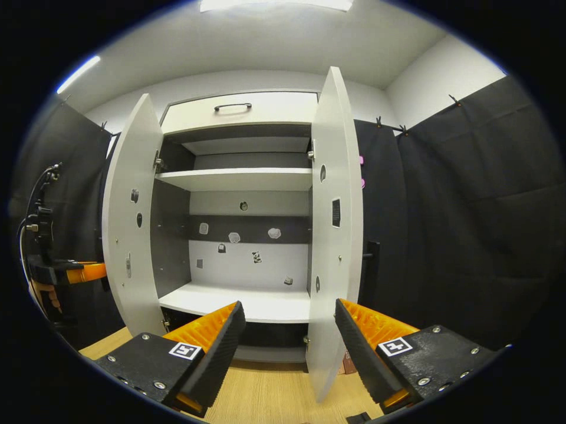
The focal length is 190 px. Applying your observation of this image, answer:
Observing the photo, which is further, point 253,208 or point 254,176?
point 253,208

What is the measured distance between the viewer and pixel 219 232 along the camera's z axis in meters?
0.688

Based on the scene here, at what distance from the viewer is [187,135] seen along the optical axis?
1.580 feet

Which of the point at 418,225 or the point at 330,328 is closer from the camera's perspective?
the point at 330,328

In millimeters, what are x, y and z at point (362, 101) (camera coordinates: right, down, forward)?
(725, -1170, 1348)

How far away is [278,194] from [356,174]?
1.716 ft

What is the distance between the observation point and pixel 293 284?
0.678 meters

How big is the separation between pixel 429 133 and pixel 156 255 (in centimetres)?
132.8

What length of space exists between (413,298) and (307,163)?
962 mm

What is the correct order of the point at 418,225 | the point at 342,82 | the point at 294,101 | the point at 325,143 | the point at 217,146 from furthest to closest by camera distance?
the point at 418,225, the point at 217,146, the point at 294,101, the point at 325,143, the point at 342,82

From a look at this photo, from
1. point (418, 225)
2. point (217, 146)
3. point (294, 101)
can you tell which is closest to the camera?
point (294, 101)

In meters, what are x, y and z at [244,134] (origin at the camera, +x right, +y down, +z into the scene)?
(-0.114, -0.263, 0.511)

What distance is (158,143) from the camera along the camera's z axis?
0.428 m

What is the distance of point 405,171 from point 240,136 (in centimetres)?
93.3

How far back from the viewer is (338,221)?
235 millimetres

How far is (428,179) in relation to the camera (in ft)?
2.423

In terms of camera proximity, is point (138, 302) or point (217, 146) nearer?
point (138, 302)

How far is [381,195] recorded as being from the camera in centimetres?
84.2

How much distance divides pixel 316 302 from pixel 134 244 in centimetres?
45.2

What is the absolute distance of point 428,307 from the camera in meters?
0.612

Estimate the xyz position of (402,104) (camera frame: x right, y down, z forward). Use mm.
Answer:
(1089, -1134, 1190)

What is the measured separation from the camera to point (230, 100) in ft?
1.461

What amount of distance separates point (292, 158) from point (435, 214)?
2.444 ft
